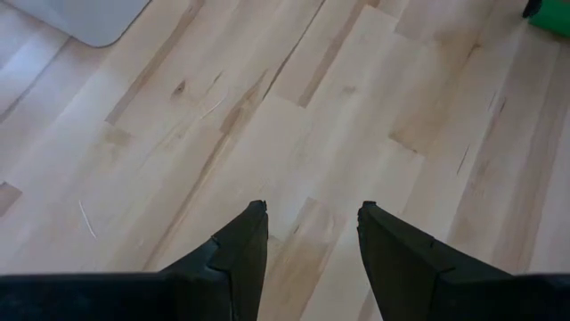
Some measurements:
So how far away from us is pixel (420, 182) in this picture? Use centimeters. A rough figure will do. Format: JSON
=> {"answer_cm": 28}
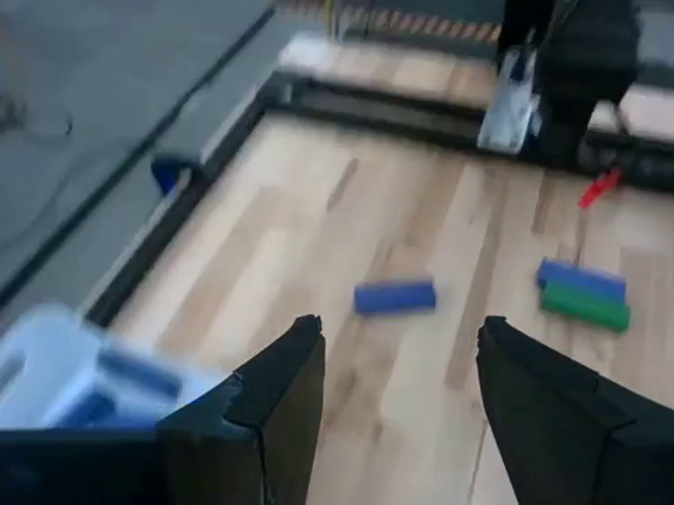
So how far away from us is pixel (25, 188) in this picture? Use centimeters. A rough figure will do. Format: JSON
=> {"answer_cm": 187}
